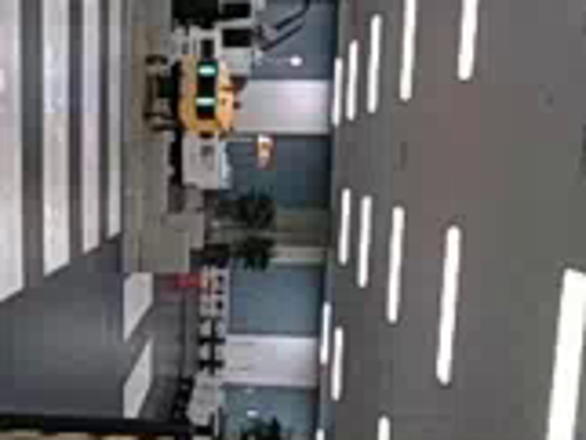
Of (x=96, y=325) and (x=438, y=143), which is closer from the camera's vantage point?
(x=96, y=325)

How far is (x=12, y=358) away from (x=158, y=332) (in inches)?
231.22

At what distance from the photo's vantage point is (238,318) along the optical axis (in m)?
12.66

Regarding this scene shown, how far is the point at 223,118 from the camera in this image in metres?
7.16

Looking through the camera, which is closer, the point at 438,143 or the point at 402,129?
the point at 438,143

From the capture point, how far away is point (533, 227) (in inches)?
192.88

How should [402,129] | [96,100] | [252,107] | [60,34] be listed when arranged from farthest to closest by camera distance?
1. [252,107]
2. [402,129]
3. [96,100]
4. [60,34]

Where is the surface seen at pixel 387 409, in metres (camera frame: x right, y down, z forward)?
(0.946, 1.985, 8.476)

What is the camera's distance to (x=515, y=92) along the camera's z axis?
534.3cm

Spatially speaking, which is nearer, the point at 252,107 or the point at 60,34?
the point at 60,34

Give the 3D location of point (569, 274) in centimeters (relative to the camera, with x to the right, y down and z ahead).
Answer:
(133.7, 28.6, 427.8)

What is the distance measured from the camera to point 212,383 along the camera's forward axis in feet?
40.72

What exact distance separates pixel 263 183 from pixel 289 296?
5.981ft

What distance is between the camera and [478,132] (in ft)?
20.11

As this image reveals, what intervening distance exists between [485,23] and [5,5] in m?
3.84

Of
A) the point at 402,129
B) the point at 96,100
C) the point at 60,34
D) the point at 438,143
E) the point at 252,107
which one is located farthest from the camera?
the point at 252,107

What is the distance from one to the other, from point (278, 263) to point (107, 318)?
22.748 ft

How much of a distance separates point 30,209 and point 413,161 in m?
5.17

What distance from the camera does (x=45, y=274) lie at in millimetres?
3972

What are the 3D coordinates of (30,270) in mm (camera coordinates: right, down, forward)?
(-1275, 244, 3699)

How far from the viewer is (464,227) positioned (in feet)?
20.80

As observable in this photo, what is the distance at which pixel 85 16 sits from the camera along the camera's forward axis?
4819mm

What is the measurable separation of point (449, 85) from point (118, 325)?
3.37m
